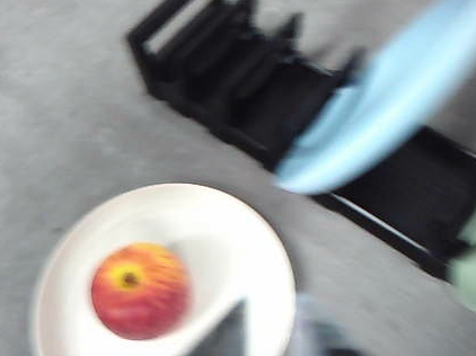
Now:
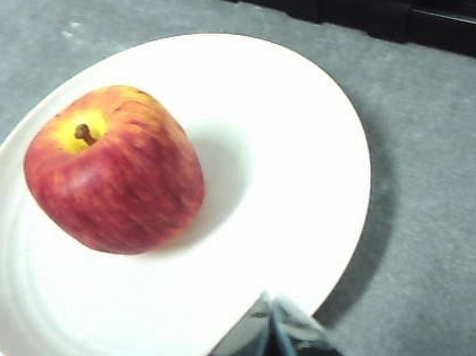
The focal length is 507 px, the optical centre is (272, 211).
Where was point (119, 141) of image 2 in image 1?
[151, 293]
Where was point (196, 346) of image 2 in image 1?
out of view
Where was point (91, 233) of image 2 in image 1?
[125, 336]
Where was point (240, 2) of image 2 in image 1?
[230, 144]
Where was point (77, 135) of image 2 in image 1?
[124, 279]
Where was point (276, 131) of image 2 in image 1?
[241, 262]
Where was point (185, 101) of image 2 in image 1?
[184, 223]
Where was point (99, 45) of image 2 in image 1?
[125, 155]
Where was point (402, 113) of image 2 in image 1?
[320, 263]
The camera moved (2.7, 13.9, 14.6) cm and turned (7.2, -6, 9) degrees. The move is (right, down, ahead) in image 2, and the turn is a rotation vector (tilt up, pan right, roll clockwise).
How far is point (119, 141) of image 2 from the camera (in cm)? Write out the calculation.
In image 1: (151, 293)
Lens distortion: small
With the camera's turn undone = (151, 293) rotated by (-7.2, 6, -9) degrees = (222, 372)
Disparity in y = 372 - 141 = 231 px
Pixels from centre = 372 - 211 = 161 px
Depth = (focal length × move down - pixels from centre × move ahead) / disparity = (507 × 13.9 - 161 × 14.6) / 231 = (7047.3 - 2350.6) / 231 = 4696.7 / 231 = 20.3 cm
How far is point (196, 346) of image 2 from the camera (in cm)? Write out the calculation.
In image 1: out of view, so can't triangulate
Depth by eye ≈ 21.8 cm
